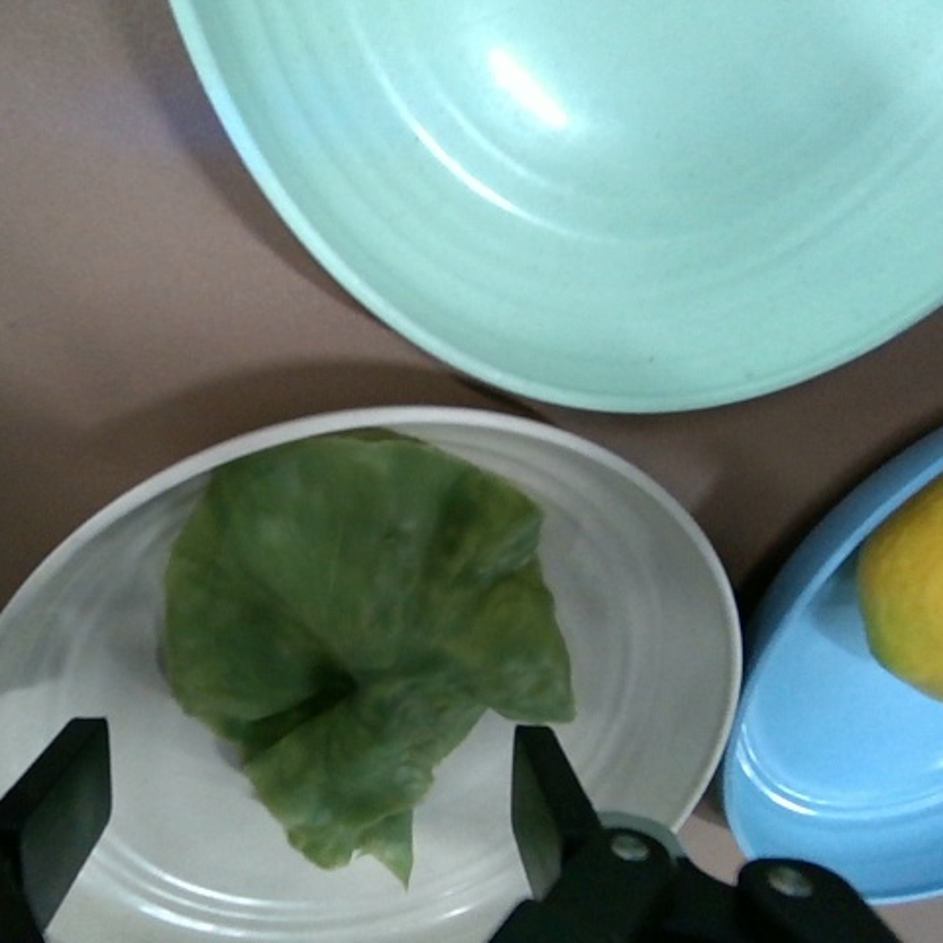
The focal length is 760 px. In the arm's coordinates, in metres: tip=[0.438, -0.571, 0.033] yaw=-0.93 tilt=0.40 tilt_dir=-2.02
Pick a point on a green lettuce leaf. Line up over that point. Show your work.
Green lettuce leaf: pixel (354, 629)
Where the gripper would land: (299, 700)
Offset right in the picture ≈ 0.013 m
Offset up in the picture ≈ 0.026 m
Picture right, in the arm's axes = (cos(yaw), sin(yaw)) = (cos(-0.93), sin(-0.93)) = (0.598, -0.802)
Picture up, in the arm's axes = (-sin(yaw), cos(yaw)) = (0.802, 0.598)
Move = offset right × picture right + offset up × picture up = 0.013 × (0.598, -0.802) + 0.026 × (0.802, 0.598) = (0.029, 0.005) m
New position = tip + move = (0.438, -0.571) + (0.029, 0.005) = (0.467, -0.566) m
Distance to move = √(0.029² + 0.005²) = 0.029 m
Lined up to begin with (within 0.02 m)? 0.029 ≥ 0.02, so no
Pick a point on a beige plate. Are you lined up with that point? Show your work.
Beige plate: pixel (631, 592)
Where the gripper would land: (299, 700)
Offset right in the picture ≈ 0.092 m
Offset up in the picture ≈ 0.011 m
Picture right, in the arm's axes = (cos(yaw), sin(yaw)) = (cos(-0.93), sin(-0.93)) = (0.598, -0.802)
Picture up, in the arm's axes = (-sin(yaw), cos(yaw)) = (0.802, 0.598)
Move = offset right × picture right + offset up × picture up = 0.092 × (0.598, -0.802) + 0.011 × (0.802, 0.598) = (0.064, -0.067) m
New position = tip + move = (0.438, -0.571) + (0.064, -0.067) = (0.502, -0.638) m
Distance to move = √(0.064² + (-0.067)²) = 0.093 m
Lined up (within 0.02 m)? 0.093 ≥ 0.02, so no
